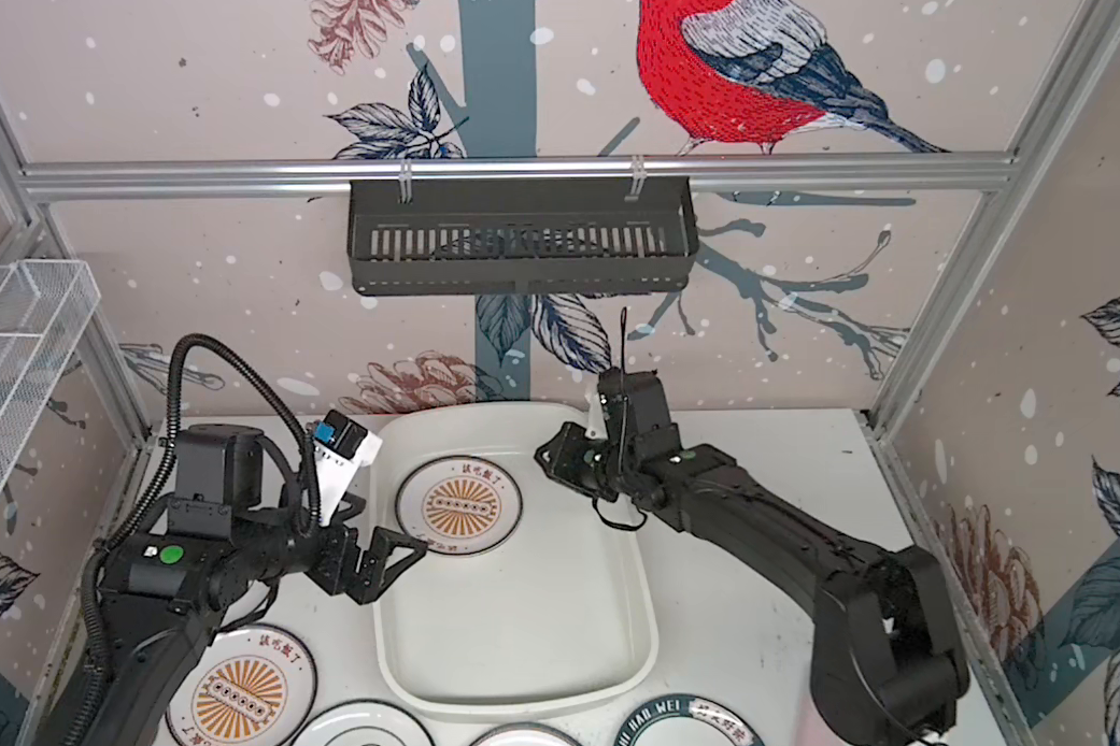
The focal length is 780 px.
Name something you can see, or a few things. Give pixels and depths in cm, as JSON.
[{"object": "black hanging wire basket", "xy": [406, 235], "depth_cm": 95.6}]
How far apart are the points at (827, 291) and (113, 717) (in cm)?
104.9
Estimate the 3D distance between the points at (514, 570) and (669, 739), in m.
0.293
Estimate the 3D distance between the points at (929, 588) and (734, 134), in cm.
62.9
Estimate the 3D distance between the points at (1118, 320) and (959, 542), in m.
0.386
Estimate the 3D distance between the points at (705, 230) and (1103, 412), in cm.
48.6
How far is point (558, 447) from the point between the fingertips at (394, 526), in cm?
21.9
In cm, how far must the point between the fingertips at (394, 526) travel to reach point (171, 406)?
25.0
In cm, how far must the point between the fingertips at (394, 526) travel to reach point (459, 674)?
27.1
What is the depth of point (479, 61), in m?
0.878
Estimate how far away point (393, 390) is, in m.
1.236
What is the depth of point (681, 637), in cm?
102.3
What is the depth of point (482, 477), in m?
1.138
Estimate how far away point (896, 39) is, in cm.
85.3
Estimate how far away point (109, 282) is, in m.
1.080
